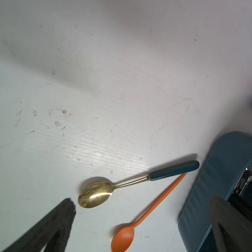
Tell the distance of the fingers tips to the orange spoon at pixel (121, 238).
roughly 20.8 centimetres
